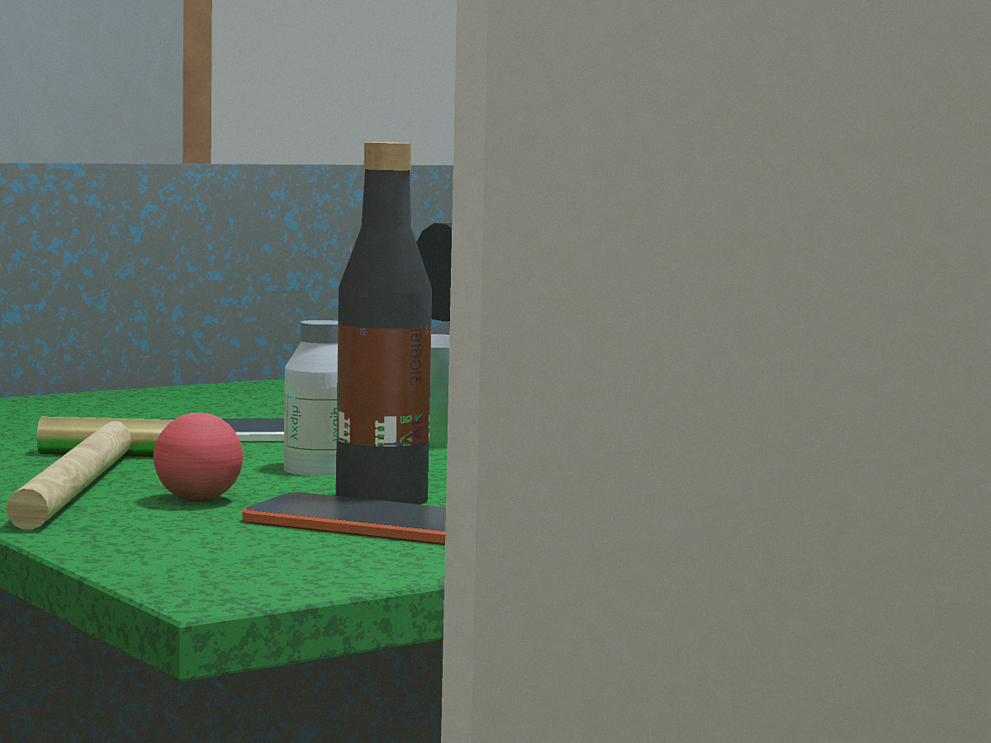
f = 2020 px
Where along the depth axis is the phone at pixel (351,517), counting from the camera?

Approximately 4.0 feet.

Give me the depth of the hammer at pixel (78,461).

Approximately 4.2 feet.

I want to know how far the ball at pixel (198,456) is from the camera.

Approximately 4.1 feet.

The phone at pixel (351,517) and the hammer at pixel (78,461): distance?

Approximately 0.7 feet.

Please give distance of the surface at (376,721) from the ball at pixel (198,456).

Approximately 2.7 feet.

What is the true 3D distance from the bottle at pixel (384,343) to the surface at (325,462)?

Approximately 0.5 feet.

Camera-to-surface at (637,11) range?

Approximately 2.6 feet.

